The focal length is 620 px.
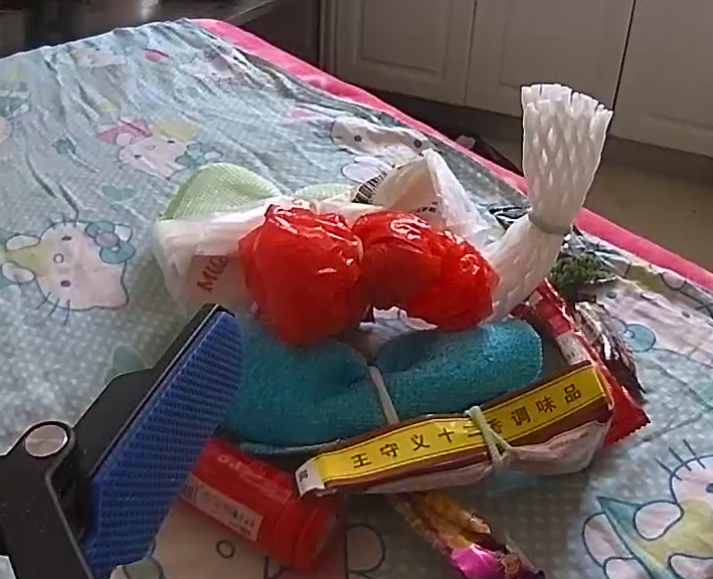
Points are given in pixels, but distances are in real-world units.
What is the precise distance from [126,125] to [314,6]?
4.204 ft

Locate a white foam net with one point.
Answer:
(555, 169)

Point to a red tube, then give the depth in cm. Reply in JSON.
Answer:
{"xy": [258, 501], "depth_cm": 22.5}

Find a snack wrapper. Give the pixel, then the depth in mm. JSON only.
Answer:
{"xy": [480, 551], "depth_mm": 214}

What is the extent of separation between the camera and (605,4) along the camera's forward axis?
1322mm

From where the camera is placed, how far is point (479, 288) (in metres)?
0.29

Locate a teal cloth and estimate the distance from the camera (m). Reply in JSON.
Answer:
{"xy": [389, 380], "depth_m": 0.268}

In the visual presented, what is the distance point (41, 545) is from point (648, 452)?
27.0cm

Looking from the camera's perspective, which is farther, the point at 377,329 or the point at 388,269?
the point at 377,329

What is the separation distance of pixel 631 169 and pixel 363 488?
1.60 m

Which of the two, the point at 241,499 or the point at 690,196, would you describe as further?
the point at 690,196

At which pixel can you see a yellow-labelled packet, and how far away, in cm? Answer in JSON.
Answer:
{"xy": [470, 435], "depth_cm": 23.7}

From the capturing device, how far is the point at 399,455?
0.23 m

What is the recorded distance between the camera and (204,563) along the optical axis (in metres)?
0.23

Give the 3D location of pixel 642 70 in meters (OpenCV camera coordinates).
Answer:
(0.727, -0.547, 1.392)

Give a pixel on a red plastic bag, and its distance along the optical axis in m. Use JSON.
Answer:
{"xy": [369, 269], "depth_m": 0.265}

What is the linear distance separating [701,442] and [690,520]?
5.2 cm

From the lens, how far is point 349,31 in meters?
1.66

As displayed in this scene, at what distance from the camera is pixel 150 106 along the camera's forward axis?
21.25 inches

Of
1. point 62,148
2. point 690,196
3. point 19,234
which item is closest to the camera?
point 19,234

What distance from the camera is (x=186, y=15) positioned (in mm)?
1234

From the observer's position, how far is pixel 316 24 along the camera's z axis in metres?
1.64

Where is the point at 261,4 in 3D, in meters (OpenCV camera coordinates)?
(-0.242, -0.645, 1.329)
